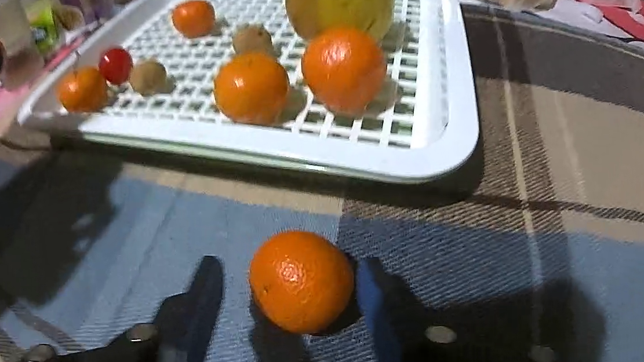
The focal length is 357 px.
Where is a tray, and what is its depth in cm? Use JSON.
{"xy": [453, 112], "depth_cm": 14.7}
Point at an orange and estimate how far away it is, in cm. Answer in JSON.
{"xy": [301, 281], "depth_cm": 11.4}
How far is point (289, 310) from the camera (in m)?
0.114
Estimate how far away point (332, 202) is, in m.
0.169
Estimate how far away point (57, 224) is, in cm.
19.1
